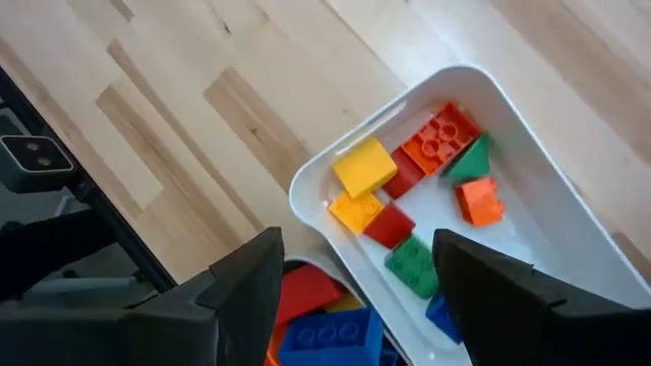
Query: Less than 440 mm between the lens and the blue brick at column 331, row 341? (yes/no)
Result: yes
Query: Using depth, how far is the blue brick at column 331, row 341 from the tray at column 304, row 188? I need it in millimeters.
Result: Roughly 101 mm in a straight line.
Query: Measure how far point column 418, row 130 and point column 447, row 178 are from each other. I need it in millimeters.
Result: 45 mm
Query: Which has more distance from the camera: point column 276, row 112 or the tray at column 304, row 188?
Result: I think point column 276, row 112.
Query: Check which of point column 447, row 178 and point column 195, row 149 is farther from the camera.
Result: It would be point column 195, row 149.
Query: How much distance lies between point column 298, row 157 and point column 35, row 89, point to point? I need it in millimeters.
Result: About 284 mm.
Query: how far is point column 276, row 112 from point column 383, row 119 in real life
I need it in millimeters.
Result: 116 mm
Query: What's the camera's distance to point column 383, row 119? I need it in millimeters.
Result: It's 210 mm away.
